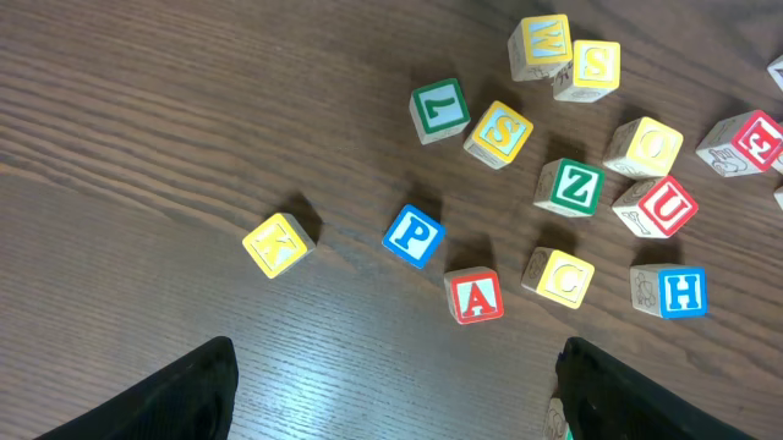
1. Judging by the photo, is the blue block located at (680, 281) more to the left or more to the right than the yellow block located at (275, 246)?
right
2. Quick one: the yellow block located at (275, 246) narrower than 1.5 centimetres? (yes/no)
no
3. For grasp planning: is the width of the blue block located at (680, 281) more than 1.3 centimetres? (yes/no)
yes
